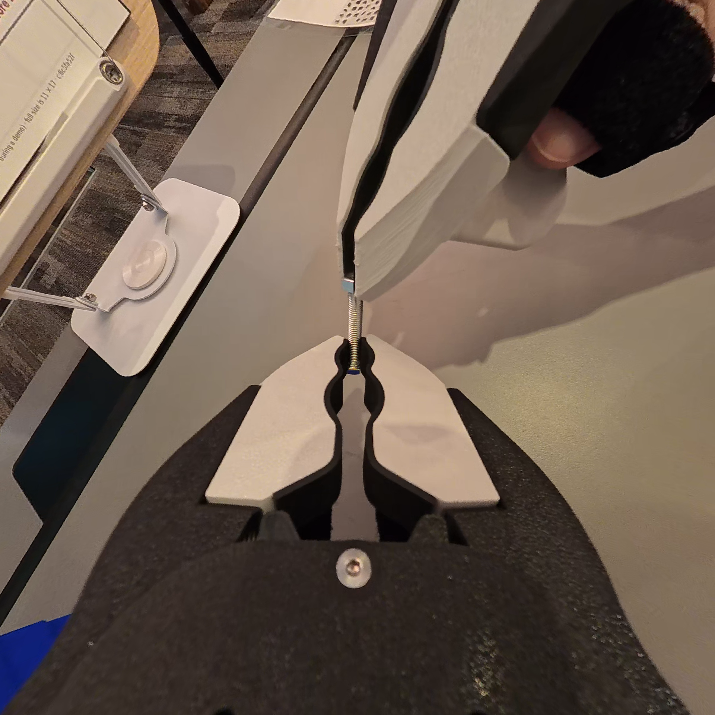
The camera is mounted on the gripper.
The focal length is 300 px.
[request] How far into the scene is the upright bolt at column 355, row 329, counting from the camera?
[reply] Approximately 120 mm.
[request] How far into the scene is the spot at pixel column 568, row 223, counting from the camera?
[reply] Approximately 215 mm.
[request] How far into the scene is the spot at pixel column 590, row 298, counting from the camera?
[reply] Approximately 198 mm.
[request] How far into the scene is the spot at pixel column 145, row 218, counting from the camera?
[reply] Approximately 374 mm.
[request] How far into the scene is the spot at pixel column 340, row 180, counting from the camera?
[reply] Approximately 295 mm.
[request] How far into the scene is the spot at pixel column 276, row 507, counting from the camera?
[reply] Approximately 63 mm.
